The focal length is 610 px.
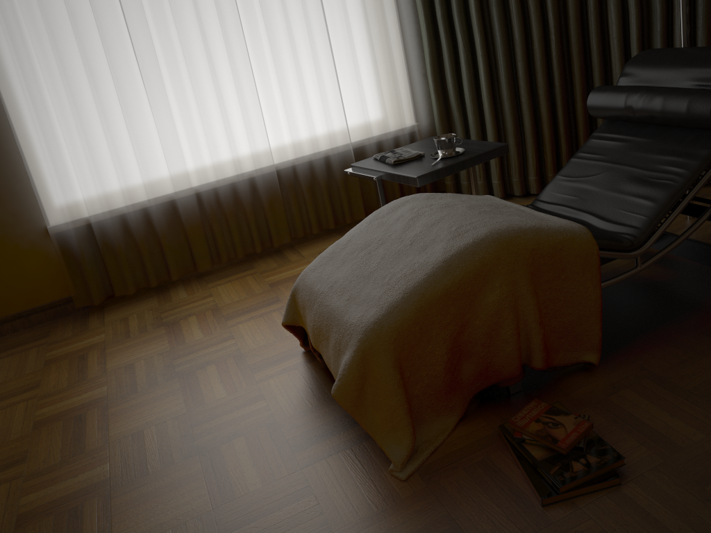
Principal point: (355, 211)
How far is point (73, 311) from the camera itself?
10.4 feet

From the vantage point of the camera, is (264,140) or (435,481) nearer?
(435,481)

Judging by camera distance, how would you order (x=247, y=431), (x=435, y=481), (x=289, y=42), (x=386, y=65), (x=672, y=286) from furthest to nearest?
(x=386, y=65), (x=289, y=42), (x=672, y=286), (x=247, y=431), (x=435, y=481)

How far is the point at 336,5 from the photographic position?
3.29m

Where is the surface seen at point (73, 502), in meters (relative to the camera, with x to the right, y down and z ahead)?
(-0.82, 0.85, 1.78)

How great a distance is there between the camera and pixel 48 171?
2.91 meters

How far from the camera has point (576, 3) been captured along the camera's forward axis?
10.2 ft

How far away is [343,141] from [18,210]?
5.53 feet

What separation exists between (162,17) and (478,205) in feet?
6.08

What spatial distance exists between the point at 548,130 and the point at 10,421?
2843 millimetres

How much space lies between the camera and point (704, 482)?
4.63ft

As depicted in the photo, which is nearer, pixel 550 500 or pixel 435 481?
pixel 550 500

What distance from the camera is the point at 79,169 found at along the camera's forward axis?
2.96 m

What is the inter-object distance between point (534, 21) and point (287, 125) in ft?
4.60

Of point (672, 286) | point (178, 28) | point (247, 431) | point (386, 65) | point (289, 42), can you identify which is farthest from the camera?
point (386, 65)

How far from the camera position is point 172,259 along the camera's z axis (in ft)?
10.5

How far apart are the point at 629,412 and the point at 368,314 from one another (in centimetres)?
76

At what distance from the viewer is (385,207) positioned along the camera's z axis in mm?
2188

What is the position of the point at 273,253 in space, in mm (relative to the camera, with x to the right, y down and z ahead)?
(-461, 237, 3438)

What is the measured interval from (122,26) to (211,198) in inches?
37.0

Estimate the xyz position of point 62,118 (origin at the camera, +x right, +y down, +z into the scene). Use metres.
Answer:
(-1.38, -0.44, 2.89)

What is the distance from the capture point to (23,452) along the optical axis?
2.07 meters

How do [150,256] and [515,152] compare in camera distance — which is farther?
[515,152]
